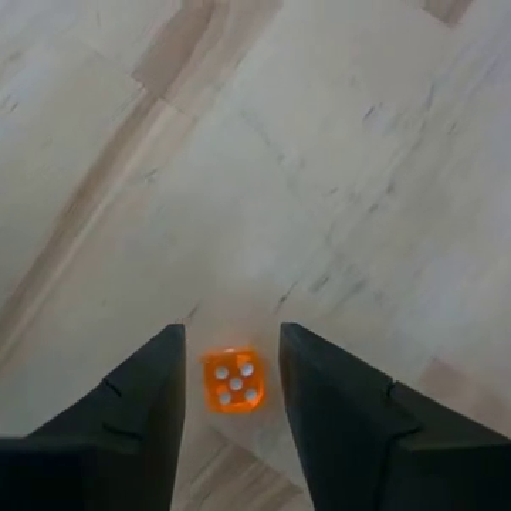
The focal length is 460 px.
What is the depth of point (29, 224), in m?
0.12
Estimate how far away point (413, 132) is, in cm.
12.5
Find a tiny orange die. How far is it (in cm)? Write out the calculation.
Location: (233, 382)
Edges: (231, 348), (238, 411)
Size in pixels = sqrt((238 - 231)^2 + (411 - 348)^2) = 63 px
Physical size: about 1.5 cm
Distance from the camera = focal length * physical size / size in pixels = 460 * 1.5 / 63 = 11.0 cm
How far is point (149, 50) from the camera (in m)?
0.12
